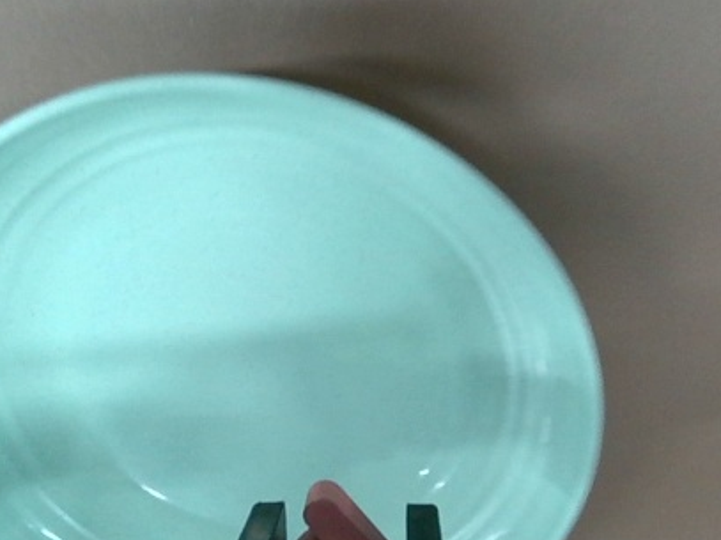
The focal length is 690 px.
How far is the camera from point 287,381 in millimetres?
206

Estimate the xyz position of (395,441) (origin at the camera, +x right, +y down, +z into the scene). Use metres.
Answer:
(0.011, 0.053, 0.211)

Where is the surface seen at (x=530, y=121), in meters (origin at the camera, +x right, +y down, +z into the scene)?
(0.044, -0.039, 0.177)

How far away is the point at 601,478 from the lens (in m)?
0.222

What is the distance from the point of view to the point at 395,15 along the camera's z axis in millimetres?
169

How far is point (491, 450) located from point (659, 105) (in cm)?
10.9

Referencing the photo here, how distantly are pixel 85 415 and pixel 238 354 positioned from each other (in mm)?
54

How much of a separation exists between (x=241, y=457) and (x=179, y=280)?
6.2 centimetres

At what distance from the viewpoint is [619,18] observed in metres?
0.166

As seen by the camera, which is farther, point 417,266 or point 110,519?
point 110,519

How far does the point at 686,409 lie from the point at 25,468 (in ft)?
0.677

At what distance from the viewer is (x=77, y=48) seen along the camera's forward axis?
177 millimetres

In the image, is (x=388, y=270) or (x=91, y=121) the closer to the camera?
(x=91, y=121)

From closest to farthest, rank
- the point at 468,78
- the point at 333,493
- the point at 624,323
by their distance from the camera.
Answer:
the point at 333,493 → the point at 468,78 → the point at 624,323

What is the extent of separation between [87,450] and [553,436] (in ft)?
0.472

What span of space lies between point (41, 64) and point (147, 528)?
0.485 feet

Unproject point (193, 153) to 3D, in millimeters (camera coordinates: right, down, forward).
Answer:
(-42, -29, 175)

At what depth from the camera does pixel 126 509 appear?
22.6 cm

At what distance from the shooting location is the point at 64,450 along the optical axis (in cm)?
21.7

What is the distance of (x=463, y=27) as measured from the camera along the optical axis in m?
0.170

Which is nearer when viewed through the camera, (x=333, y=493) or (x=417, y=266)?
(x=333, y=493)

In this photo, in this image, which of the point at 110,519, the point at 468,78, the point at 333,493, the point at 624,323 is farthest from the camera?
the point at 110,519

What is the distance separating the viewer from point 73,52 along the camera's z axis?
177mm
